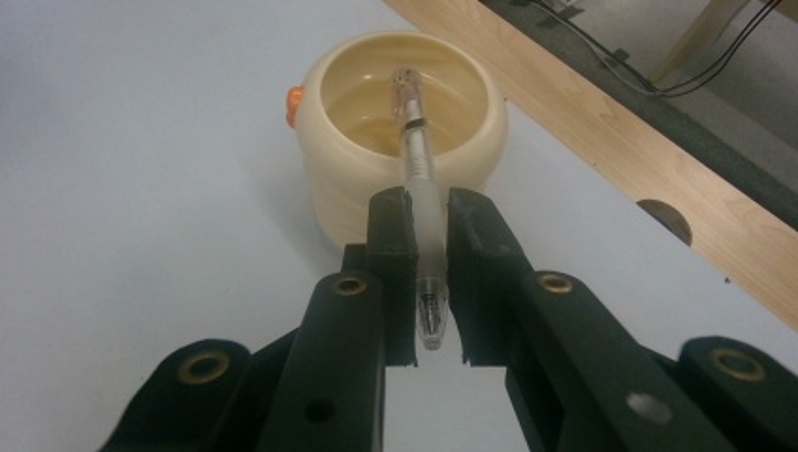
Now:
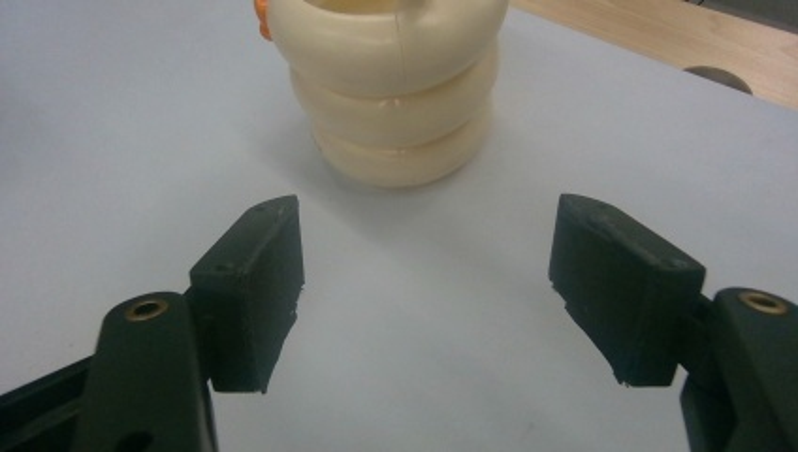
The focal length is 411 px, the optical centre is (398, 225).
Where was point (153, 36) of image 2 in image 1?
[179, 44]
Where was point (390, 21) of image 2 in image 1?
[396, 162]
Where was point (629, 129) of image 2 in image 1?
[582, 251]
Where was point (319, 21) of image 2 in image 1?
[338, 143]
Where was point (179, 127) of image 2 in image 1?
[189, 148]
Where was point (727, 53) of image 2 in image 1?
[682, 193]
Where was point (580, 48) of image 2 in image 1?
[561, 162]
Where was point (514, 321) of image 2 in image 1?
[445, 406]
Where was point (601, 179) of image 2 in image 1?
hidden
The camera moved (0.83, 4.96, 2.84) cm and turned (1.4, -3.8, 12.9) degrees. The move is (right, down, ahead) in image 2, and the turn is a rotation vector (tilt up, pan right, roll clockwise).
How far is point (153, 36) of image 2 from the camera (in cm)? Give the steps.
Same point in image 1: (179, 44)
Lens distortion: small
With the camera's turn undone = (179, 44) rotated by (-1.4, 3.8, -12.9) degrees = (183, 110)
Parallax in y = 110 - 36 = 74 px
Pixels from centre = 110 - 225 = -115 px
Depth = (focal length * move down - pixels from centre * move ahead) / parallax = (411 * 4.96 - (-115) * 2.84) / 74 = (2038.56 - (-326.6)) / 74 = 2365.16 / 74 = 32.0 cm
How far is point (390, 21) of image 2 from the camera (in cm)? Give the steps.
Same point in image 1: (396, 162)
Lens distortion: small
With the camera's turn undone = (396, 162) rotated by (-1.4, 3.8, -12.9) degrees = (410, 171)
Parallax in y = 171 - 21 = 150 px
Pixels from centre = 171 - 225 = -54 px
Depth = (focal length * move down - pixels from centre * move ahead) / parallax = (411 * 4.96 - (-54) * 2.84) / 150 = (2038.56 - (-153.36)) / 150 = 2191.92 / 150 = 14.6 cm
